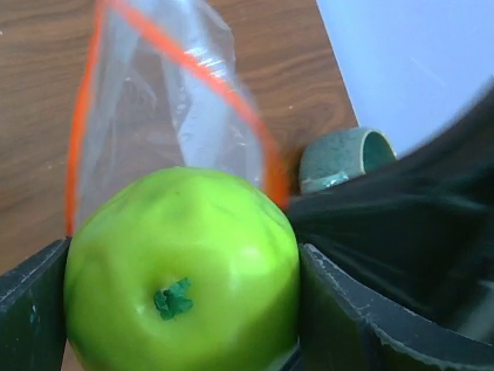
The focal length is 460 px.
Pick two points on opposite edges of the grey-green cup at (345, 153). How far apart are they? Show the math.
Actual size: about 11.2 cm
Edge pixels: (299, 171), (387, 138)
Size in the image = sqrt((387 - 299)^2 + (171 - 138)^2) = 94 px
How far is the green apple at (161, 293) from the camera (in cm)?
12.4
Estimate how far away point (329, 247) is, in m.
0.175
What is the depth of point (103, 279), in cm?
11.5
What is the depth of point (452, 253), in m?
0.151
